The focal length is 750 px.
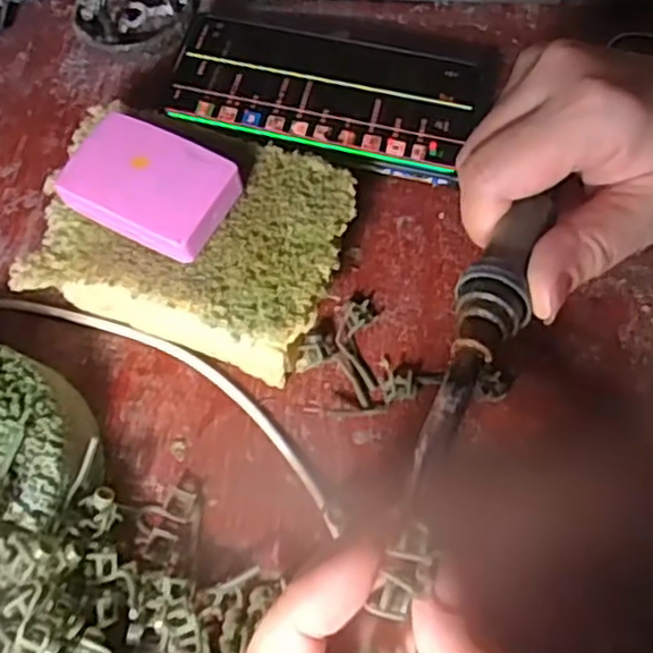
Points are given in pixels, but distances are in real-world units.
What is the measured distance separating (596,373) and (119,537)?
205mm

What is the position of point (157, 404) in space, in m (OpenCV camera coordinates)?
(-0.072, 0.030, 0.330)

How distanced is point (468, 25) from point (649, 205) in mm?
220

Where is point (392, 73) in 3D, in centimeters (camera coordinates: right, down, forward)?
(3.5, -13.2, 37.1)

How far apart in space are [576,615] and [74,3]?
1.293ft

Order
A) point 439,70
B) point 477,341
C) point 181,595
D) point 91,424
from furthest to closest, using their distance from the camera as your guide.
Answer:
point 439,70 > point 91,424 > point 181,595 > point 477,341

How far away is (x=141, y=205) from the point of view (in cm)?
29.4

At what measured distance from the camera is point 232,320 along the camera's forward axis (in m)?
0.30

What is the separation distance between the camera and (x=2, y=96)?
0.39m

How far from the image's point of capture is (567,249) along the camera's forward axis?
0.754ft

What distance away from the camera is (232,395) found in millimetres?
328

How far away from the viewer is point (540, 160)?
0.777ft

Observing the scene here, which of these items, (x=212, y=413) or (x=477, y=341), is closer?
(x=477, y=341)

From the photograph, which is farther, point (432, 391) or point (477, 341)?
point (432, 391)

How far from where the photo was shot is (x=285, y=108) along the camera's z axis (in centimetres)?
36.2

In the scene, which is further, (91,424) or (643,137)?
(91,424)

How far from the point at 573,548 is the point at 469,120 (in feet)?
0.64

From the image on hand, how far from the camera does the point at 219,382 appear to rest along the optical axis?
33.0 cm

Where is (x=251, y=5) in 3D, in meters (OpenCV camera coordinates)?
(-0.045, -0.195, 0.422)

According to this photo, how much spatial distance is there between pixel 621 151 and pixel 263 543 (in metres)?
0.20

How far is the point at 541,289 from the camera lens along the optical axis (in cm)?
22.5

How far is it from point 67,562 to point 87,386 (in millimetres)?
82

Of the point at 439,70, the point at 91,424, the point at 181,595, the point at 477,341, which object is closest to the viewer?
the point at 477,341
